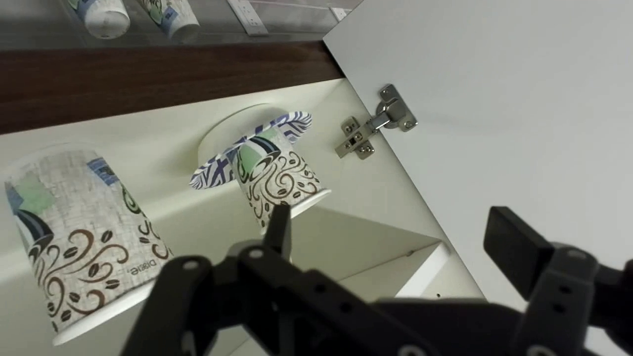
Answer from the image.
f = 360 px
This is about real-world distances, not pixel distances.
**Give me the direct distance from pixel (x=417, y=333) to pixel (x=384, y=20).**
38.9 centimeters.

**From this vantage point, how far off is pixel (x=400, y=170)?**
44.5 centimeters.

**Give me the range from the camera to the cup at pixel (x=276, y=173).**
35.3 centimeters.

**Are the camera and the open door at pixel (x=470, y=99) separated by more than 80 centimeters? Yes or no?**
No.

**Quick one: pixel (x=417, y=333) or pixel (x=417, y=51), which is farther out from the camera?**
Pixel (x=417, y=51).

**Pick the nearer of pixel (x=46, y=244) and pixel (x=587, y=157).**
Pixel (x=46, y=244).

